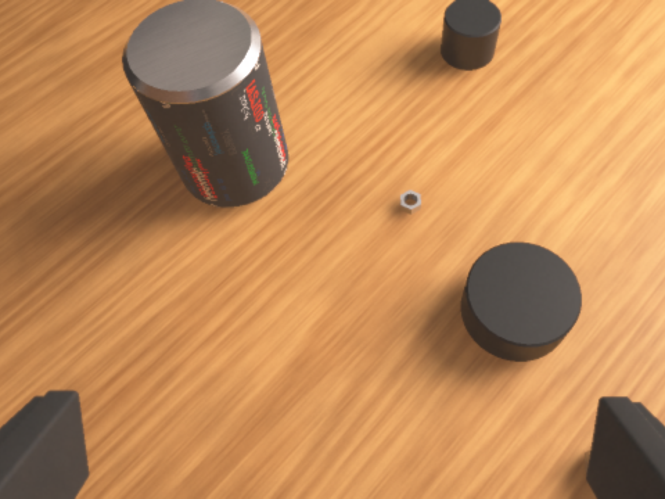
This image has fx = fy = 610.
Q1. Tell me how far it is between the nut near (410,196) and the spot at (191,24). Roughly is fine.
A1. 17cm

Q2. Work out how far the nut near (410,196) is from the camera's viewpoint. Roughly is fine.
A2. 39cm

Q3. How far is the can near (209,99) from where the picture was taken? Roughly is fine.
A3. 31cm

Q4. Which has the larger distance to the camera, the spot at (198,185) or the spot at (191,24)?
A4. the spot at (198,185)

